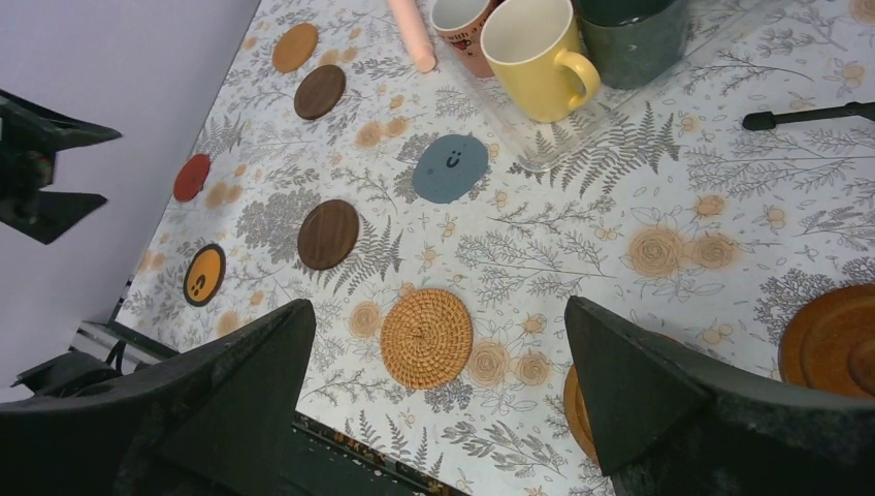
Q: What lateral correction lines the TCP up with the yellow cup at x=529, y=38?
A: 7.9 cm to the right, roughly.
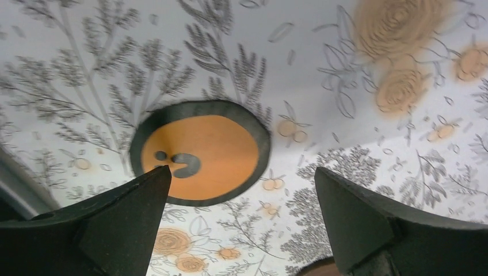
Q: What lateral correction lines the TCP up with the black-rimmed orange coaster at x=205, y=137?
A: 2.1 cm to the left, roughly.
